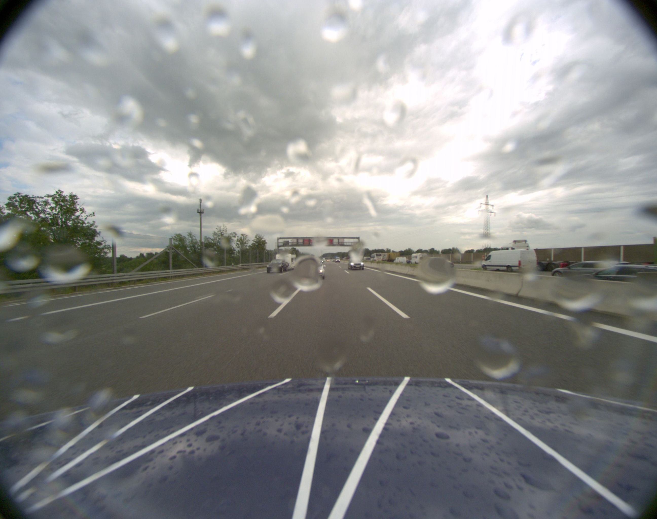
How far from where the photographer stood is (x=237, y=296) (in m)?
10.7

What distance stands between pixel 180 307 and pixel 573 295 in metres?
12.6

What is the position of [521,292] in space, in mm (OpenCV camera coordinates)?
(6846, 1081, 8246)

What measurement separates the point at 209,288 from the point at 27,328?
8445mm

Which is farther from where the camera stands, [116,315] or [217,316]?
[116,315]

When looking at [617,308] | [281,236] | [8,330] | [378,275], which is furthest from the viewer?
[281,236]

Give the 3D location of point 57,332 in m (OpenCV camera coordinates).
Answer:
(-6.98, 1.80, 5.91)

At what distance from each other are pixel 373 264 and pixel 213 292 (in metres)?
28.0

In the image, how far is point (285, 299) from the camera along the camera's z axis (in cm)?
969

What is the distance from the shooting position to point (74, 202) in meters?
29.4

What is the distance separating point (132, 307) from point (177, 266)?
41.5 m

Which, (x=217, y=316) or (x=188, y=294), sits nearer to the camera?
(x=217, y=316)

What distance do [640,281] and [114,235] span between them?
86.5 feet

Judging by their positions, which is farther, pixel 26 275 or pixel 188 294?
pixel 26 275

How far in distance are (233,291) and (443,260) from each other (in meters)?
26.0

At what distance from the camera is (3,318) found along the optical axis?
7.57m

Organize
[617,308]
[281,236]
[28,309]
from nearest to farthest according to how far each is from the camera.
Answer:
1. [617,308]
2. [28,309]
3. [281,236]

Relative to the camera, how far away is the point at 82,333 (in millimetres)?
5751

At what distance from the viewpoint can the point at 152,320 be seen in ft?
22.3

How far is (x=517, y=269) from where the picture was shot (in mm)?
25911

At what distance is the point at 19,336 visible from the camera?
5.63 metres

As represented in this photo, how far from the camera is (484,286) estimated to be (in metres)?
10.2

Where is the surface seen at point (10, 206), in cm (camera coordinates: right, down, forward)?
(-3545, -615, 2563)
